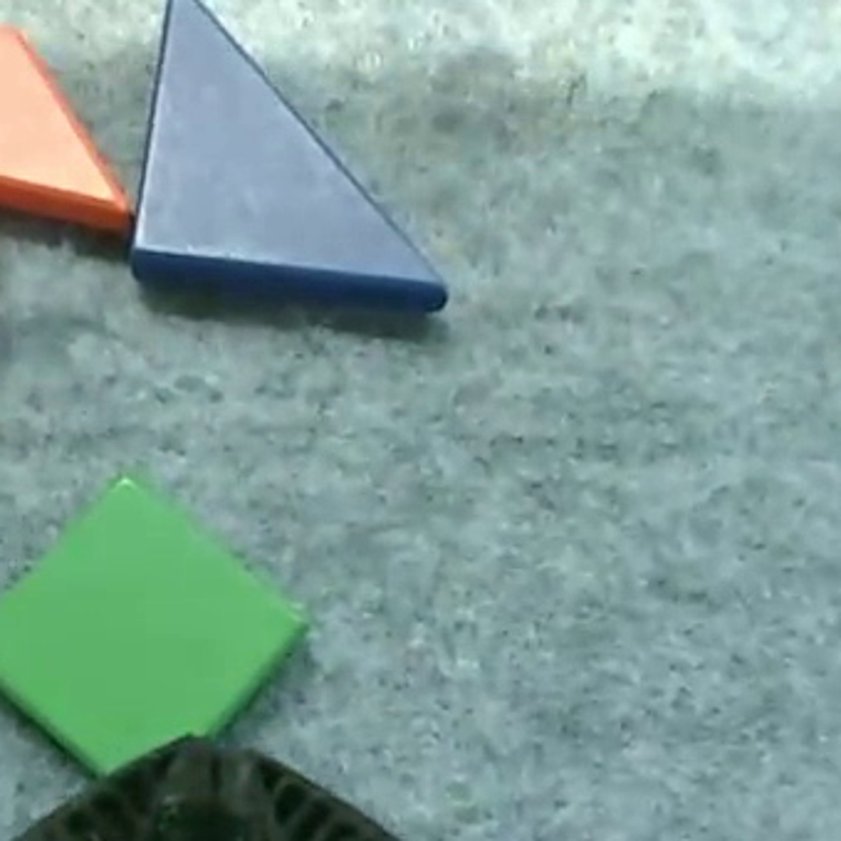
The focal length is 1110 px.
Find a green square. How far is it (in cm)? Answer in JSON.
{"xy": [142, 634], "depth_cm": 15.7}
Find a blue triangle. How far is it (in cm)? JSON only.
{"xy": [251, 206], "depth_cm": 16.8}
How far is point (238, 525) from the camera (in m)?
0.170
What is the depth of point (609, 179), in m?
0.181
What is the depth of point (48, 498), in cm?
17.0
